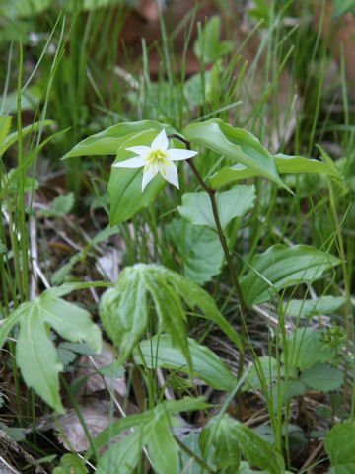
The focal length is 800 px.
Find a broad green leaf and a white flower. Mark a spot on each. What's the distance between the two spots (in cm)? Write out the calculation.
Broad green leaf: pixel (281, 168), depth ≈ 48.6 cm
White flower: pixel (157, 160), depth ≈ 47.3 cm
Offset across the image ≈ 7.5 cm
Depth offset = 48.6 - 47.3 = 1.3 cm
Total distance = √(offset across the image² + depth offset²) = √(7.5² + 1.3²) = 7.6 cm
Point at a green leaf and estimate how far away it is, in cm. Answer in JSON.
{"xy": [166, 303], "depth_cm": 40.7}
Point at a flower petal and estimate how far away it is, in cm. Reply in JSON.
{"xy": [180, 154], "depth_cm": 47.0}
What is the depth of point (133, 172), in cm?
50.3
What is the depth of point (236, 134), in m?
0.468
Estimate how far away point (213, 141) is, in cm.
44.6
